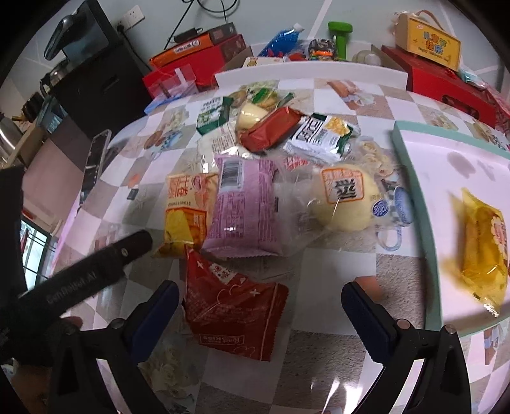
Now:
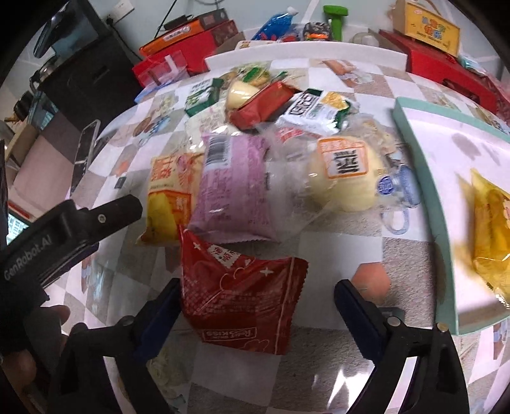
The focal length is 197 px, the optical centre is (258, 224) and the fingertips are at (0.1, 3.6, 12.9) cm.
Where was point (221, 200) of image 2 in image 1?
[235, 220]
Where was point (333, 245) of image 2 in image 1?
[332, 260]
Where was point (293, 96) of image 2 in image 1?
[300, 120]
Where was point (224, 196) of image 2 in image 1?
[238, 216]
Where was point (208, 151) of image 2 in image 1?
[222, 173]
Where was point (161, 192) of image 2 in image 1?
[179, 209]
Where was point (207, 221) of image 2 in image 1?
[222, 238]
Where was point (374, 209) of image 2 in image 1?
[369, 228]
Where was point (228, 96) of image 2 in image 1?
[238, 117]
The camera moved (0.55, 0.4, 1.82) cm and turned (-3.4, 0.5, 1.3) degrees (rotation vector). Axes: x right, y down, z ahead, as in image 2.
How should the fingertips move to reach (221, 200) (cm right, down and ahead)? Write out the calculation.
Match in image 1: (235, 220)
Lens distortion: small
With the camera's turn undone = (235, 220) rotated by (3.4, -0.5, -1.3) degrees = (233, 209)
Disparity in x = 233 - 221 = 12 px
Pixels from centre = 233 - 258 = -25 px
Depth = (focal length * move right - pixels from centre * move ahead) / disparity = (197 * 0.55 - (-25) * 1.82) / 12 = (108.35 - (-45.5)) / 12 = 153.85 / 12 = 12.8 cm
Right of the camera = (x - centre x) * depth / focal length = (221 - 258) * 12.8 / 197 = -2.4 cm
Down from the camera = (y - centre y) * depth / focal length = (200 - 224) * 12.8 / 197 = -1.6 cm
Offset = (right, down, depth) - fingertips = (-2.4, -1.6, 12.8) - (0.1, 3.6, 12.9) = (-2.5, -5.2, -0.1) cm
Would closing now pinch that exact spot? no
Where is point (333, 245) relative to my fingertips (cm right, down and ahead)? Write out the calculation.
Match in image 1: (332, 260)
Lens distortion: small
With the camera's turn undone = (332, 260) rotated by (3.4, -0.5, -1.3) degrees = (330, 246)
Disparity in x = 330 - 333 = -3 px, too small to triangulate
Depth by eye: about 12.8 cm
Right of the camera: about 5.2 cm
Down from the camera: about 1.5 cm
Offset = (right, down, depth) - fingertips = (5.2, 1.5, 12.8) - (0.1, 3.6, 12.9) = (5.1, -2.1, -0.1) cm
Would closing now pinch that exact spot? no
